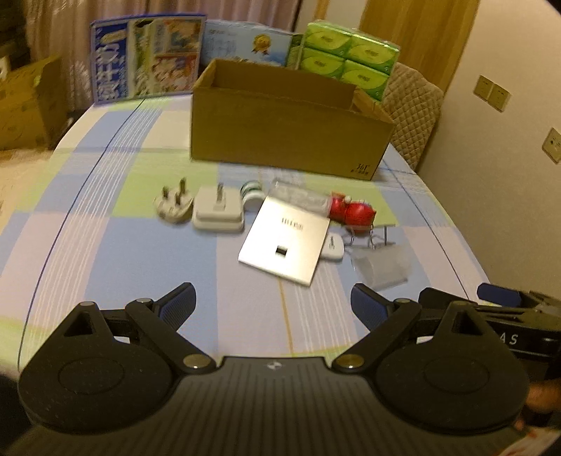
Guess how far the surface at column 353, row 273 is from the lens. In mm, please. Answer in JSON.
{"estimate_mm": 314}
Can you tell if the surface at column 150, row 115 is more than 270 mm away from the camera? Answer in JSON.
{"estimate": true}
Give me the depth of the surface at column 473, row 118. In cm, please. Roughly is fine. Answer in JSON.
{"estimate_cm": 74}
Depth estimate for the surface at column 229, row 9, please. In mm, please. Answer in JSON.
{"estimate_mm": 1108}
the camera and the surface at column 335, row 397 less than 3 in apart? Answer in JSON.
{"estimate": true}
